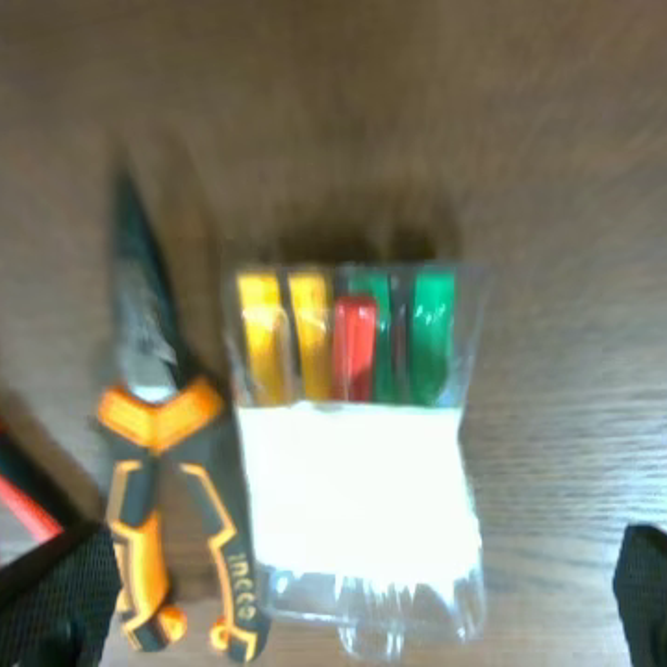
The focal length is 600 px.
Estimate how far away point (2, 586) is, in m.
0.070
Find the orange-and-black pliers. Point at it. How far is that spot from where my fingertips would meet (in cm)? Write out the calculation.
Where the fingertips would meet: pixel (358, 552), depth: about 9.5 cm
Orange-and-black pliers: pixel (165, 417), depth: about 18.0 cm
Forward = object depth - fingertip depth = 18.0 - 9.5 = 8.5 cm
Right of the fingertips: about -5.8 cm
Down from the fingertips: about -0.9 cm
Total distance = sqrt(forward^2 + right^2 + down^2) = sqrt(8.5^2 + (-5.8)^2 + (-0.9)^2) = 10.3 cm
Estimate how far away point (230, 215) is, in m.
0.177
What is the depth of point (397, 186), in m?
0.167
